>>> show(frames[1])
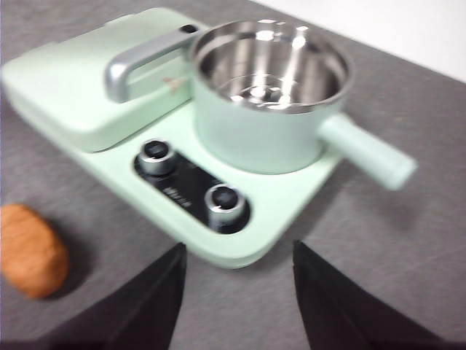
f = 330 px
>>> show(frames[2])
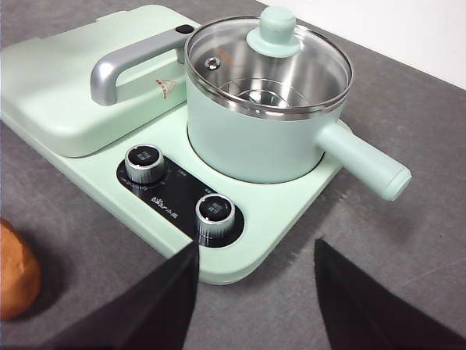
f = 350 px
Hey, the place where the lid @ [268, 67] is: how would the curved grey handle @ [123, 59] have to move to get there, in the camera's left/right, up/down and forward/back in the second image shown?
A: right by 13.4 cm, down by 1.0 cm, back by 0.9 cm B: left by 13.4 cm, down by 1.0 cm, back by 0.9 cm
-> A: right by 13.4 cm, down by 1.0 cm, back by 0.9 cm
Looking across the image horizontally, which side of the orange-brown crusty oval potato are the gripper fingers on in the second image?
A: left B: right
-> B: right
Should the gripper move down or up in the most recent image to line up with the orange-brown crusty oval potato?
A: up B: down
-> B: down
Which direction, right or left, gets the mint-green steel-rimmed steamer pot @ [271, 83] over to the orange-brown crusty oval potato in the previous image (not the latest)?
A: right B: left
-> B: left
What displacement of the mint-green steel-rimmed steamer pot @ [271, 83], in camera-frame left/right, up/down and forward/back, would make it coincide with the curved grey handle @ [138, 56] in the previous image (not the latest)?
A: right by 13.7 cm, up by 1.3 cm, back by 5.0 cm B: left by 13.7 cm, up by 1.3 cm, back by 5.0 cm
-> B: left by 13.7 cm, up by 1.3 cm, back by 5.0 cm
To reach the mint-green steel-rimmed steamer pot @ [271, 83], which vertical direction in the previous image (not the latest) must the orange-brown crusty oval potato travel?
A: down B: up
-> B: up
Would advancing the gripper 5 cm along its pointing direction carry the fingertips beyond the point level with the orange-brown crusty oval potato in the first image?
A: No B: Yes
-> A: No
